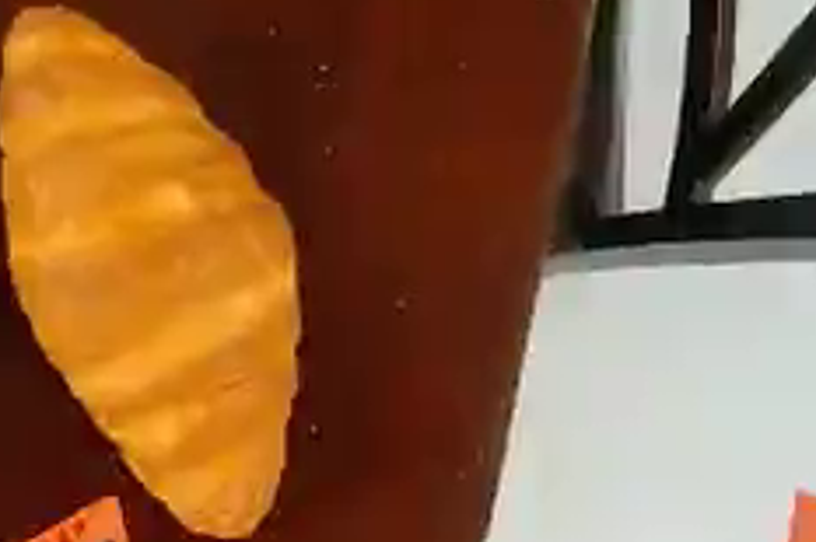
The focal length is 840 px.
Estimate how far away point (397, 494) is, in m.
0.263
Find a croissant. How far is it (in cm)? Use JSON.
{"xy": [155, 264], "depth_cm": 19.8}
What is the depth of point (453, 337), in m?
0.267
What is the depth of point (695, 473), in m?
1.122
